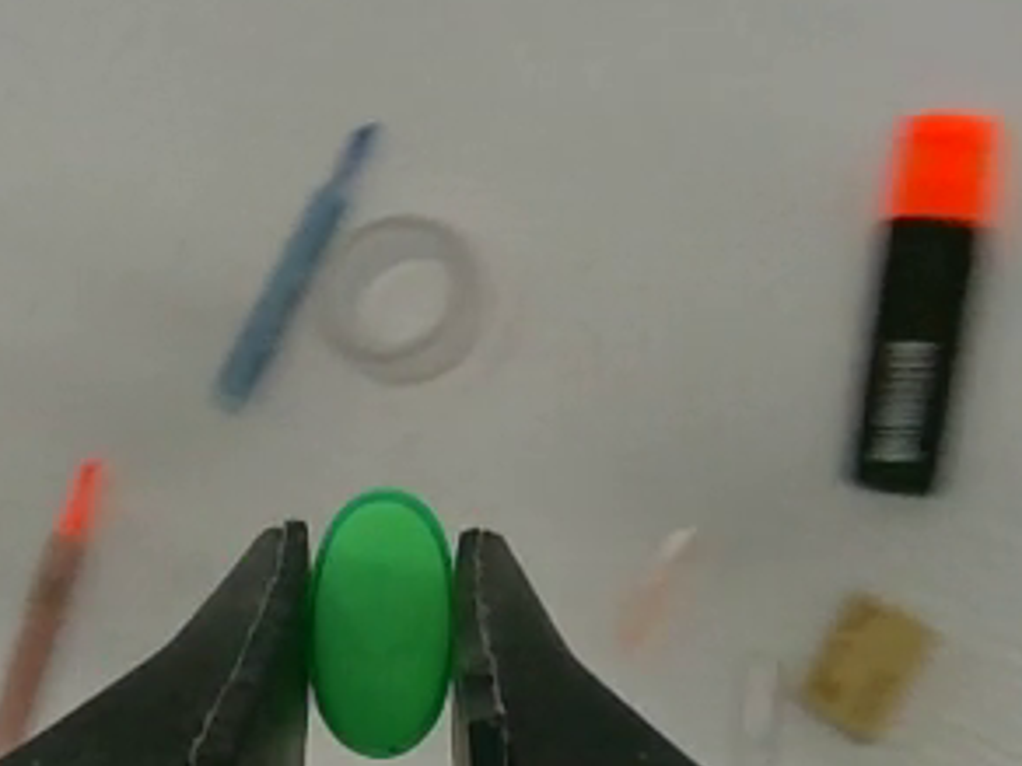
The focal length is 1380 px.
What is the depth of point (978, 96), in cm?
39.2
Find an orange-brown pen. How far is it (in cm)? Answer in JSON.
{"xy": [68, 543], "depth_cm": 45.5}
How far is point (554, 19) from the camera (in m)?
0.45
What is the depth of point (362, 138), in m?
0.47
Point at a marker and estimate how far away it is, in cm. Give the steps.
Pixel: (946, 152)
Endpoints: (877, 294), (967, 309)
Apparent span = √((967 - 877)² + (309 - 294)²) = 91 px
Physical span ≈ 2.4 cm
Depth = focal length · physical span / apparent span = 1380 · 2.4 / 91 = 36.4 cm
